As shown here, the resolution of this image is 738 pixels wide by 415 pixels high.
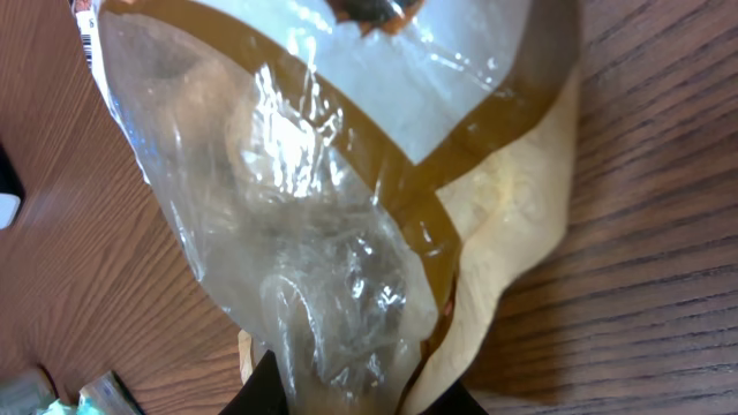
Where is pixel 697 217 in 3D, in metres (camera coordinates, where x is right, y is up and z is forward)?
(0.102, -0.004, 0.114)

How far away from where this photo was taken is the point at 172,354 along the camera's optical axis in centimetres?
29.7

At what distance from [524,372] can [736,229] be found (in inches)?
3.43

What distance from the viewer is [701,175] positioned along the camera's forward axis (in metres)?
0.112

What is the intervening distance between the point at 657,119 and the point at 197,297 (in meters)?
0.271

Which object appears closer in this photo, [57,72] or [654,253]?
[654,253]

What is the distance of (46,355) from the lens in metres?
0.455

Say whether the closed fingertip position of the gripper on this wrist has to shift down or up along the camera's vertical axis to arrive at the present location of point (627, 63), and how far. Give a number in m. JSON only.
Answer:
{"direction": "up", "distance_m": 0.079}

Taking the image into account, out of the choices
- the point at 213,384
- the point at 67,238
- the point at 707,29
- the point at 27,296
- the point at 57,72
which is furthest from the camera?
the point at 27,296

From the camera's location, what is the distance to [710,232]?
0.113m

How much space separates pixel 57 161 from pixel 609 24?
1.355ft

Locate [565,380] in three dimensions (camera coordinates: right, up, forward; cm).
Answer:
(7.8, -6.8, 14.5)

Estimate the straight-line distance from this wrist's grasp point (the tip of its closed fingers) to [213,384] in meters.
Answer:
0.234

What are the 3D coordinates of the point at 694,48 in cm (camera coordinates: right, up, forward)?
(9.5, 4.5, 10.7)

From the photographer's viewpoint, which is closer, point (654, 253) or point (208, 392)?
point (654, 253)

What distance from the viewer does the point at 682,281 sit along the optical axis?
12.0 cm

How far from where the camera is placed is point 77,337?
1.289ft

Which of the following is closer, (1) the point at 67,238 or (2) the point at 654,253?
(2) the point at 654,253

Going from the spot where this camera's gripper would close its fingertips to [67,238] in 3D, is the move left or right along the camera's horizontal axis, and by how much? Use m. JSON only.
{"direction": "left", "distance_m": 0.285}

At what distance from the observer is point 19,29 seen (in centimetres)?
31.6

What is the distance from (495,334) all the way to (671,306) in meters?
0.061

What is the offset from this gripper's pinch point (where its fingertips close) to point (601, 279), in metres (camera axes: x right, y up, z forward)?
(0.084, 0.009, 0.036)

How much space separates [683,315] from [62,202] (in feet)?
1.461

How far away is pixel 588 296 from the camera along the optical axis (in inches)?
5.30

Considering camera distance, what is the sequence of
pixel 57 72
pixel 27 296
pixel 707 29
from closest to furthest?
pixel 707 29, pixel 57 72, pixel 27 296

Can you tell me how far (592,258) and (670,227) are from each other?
0.081 ft

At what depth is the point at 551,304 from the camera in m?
0.142
